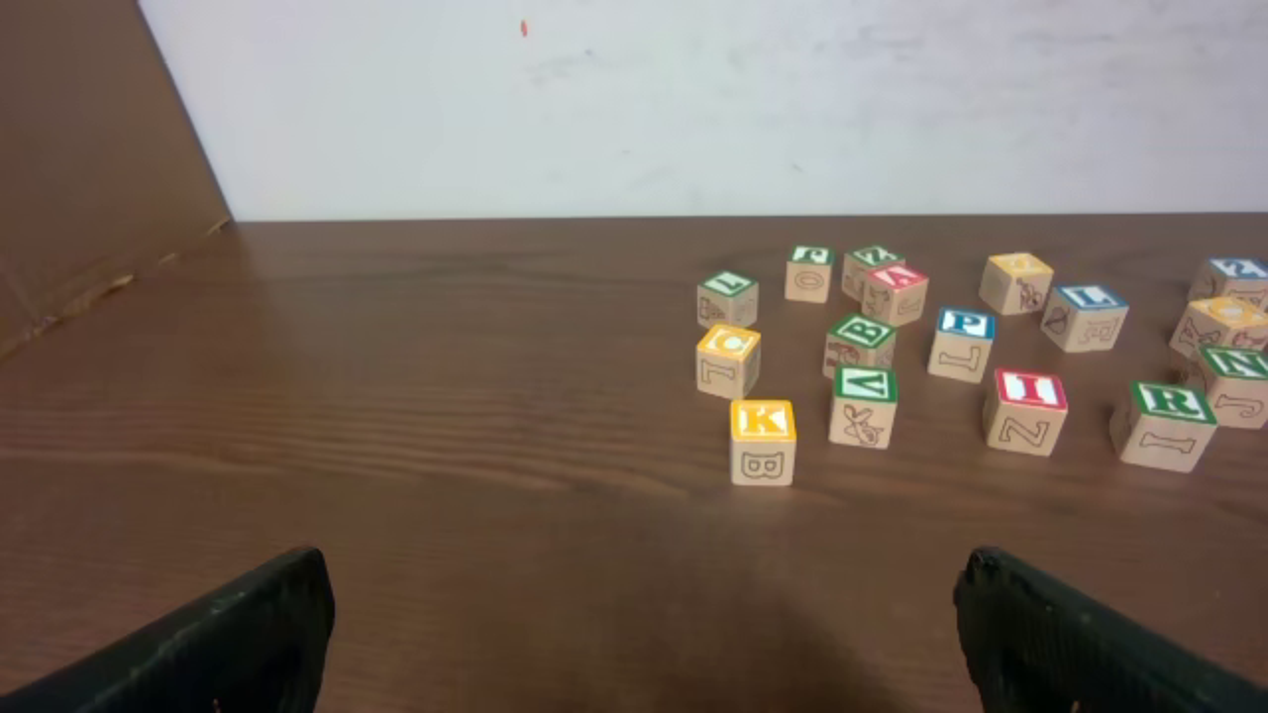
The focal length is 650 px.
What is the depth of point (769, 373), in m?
0.393
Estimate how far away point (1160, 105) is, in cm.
50.1
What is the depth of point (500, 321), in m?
0.467
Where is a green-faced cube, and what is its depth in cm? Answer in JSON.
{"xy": [728, 290], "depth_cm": 41.8}
